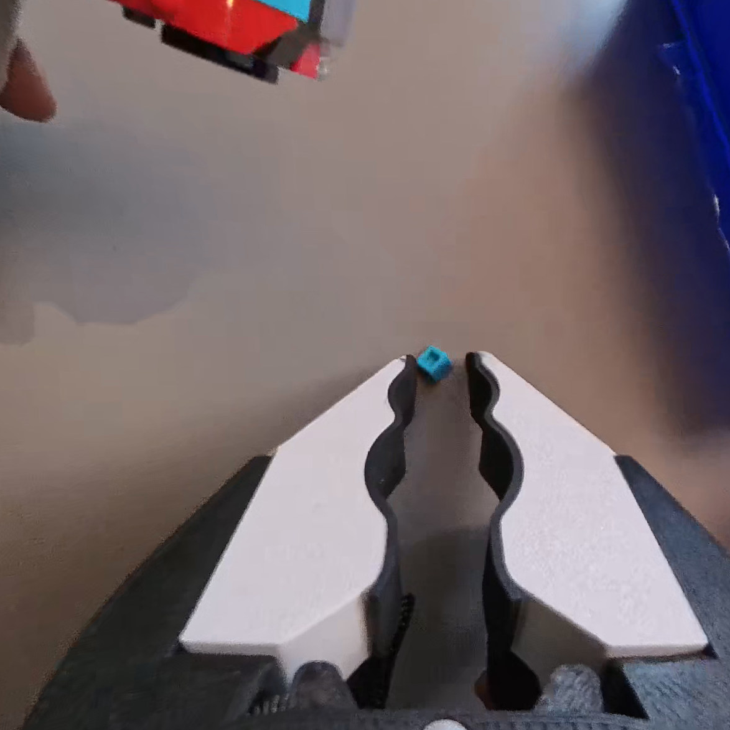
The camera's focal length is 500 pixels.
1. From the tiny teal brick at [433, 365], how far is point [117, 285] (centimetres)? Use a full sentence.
A string stretched from the tiny teal brick at [433, 365] to point [117, 285] would measure 10.4 cm.
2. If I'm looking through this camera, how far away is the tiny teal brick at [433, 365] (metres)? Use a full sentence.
The z-distance from the camera to the tiny teal brick at [433, 365] is 0.155 m.
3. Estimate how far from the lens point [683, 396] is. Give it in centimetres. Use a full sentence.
In this image, the depth of point [683, 396] is roughly 14.3 cm.
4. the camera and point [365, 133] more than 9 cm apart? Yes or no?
yes
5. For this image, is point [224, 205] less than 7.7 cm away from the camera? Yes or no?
no
